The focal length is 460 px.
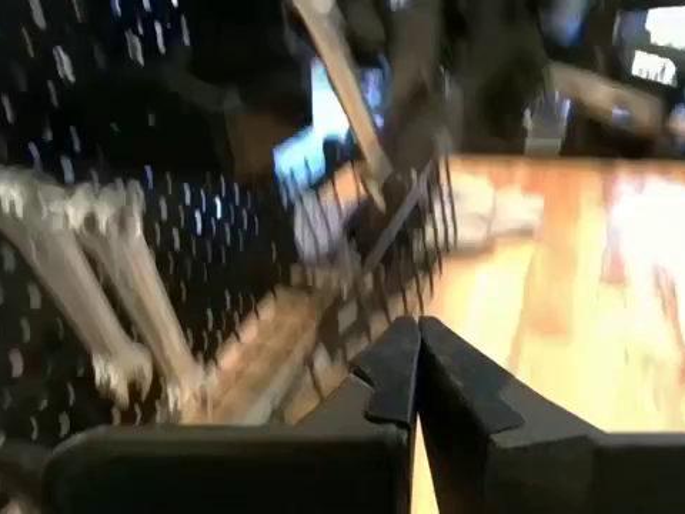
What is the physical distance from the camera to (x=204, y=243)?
375 millimetres

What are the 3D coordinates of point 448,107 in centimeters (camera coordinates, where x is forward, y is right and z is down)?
(19.2, 4.5, -6.3)

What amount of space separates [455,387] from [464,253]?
1.487 ft

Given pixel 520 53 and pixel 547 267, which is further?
pixel 547 267

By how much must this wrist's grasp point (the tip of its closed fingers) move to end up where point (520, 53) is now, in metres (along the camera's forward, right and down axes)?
(0.078, 0.058, -0.104)

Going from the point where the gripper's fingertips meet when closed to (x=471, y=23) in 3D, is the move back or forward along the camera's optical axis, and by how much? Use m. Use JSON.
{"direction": "forward", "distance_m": 0.081}

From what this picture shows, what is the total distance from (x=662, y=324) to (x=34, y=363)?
0.45 meters

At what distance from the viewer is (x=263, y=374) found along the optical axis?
36.6 cm

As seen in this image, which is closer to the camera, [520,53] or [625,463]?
[625,463]

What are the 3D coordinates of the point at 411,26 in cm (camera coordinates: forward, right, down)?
(19.8, 3.0, -9.9)

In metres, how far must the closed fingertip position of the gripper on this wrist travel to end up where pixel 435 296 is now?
0.36

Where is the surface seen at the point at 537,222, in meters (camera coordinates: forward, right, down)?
(0.522, 0.225, -0.040)

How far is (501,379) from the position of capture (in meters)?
0.07

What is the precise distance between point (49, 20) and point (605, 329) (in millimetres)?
442

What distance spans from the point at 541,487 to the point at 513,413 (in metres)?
0.02

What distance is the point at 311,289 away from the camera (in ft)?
1.50

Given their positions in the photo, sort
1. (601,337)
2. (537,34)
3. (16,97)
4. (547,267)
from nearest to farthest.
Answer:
(537,34) < (16,97) < (601,337) < (547,267)

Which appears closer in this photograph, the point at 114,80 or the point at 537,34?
the point at 537,34

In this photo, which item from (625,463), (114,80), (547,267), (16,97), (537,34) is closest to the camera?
(625,463)

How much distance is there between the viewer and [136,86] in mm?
281

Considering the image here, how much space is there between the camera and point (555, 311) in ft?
1.33

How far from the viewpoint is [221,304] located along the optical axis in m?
0.39

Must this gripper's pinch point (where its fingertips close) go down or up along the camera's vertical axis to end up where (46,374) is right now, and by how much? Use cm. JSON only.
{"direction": "down", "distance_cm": 4.6}

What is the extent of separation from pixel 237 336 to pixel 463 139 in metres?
0.28

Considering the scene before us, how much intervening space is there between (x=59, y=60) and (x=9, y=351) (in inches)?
6.27

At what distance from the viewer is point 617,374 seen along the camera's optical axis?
339mm

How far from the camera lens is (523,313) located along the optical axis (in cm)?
41.2
